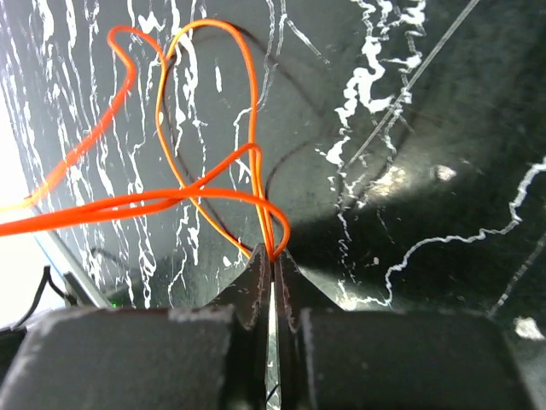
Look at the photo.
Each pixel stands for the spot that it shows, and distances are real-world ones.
distance from the point at column 428, row 56 to the point at column 486, row 112 is roughly 0.02 m
Between the point at column 20, row 126 and the point at column 348, row 299, the one that lies farther from the camera is the point at column 20, row 126.
Comparing the point at column 227, row 334 with the point at column 58, row 237, the nearer to the camera is the point at column 227, row 334.
From the viewpoint of this photo, the point at column 428, row 56 is 0.09 m away.
The distance from the camera to the point at column 479, row 72 comes out to 0.08 m.
In this image, the depth of the point at column 486, row 112 is roughly 0.08 m.
As the crow flies, the point at column 20, row 126 to the point at column 227, row 334 is 0.54 m.
